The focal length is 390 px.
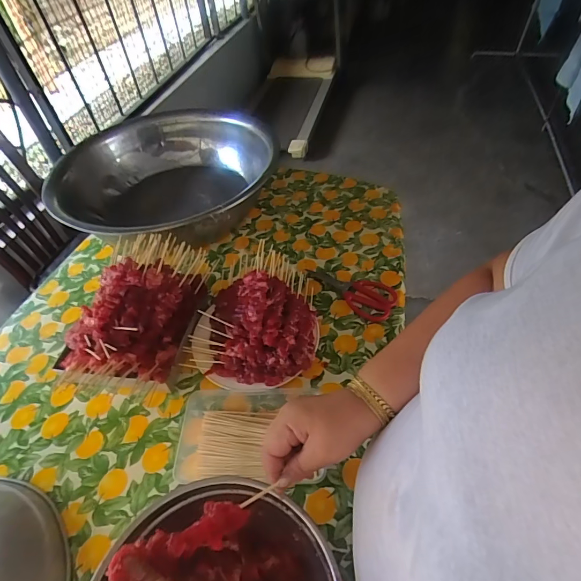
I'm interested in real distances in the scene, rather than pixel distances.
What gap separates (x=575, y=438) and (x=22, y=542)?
27.12 inches

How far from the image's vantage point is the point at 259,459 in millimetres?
620

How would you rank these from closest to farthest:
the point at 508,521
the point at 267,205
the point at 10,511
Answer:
the point at 508,521 → the point at 10,511 → the point at 267,205

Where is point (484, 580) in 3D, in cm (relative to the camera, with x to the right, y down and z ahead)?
(8.9, 13.3, 17.7)

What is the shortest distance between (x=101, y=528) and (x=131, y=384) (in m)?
0.238

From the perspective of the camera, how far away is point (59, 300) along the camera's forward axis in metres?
0.924

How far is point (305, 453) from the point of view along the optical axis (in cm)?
37.5

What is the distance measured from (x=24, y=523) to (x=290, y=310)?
52.5 centimetres

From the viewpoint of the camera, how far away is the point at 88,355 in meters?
0.685

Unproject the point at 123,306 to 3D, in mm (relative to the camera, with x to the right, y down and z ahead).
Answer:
(-310, 29, 715)

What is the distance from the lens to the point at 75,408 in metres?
0.726

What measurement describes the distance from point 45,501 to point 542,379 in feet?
2.356

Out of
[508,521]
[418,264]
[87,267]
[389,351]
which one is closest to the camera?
[508,521]

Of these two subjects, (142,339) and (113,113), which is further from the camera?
(113,113)

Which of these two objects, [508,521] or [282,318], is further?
[282,318]

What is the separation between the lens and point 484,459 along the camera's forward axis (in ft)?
0.676

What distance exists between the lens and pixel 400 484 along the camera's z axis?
310 mm

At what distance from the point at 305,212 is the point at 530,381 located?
0.936 metres

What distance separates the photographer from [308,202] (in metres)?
1.126

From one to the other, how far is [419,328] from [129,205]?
98.2cm

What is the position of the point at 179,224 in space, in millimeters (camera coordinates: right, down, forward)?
(-240, -142, 834)

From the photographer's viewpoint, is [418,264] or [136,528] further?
[418,264]

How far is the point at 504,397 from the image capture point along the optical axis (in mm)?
211
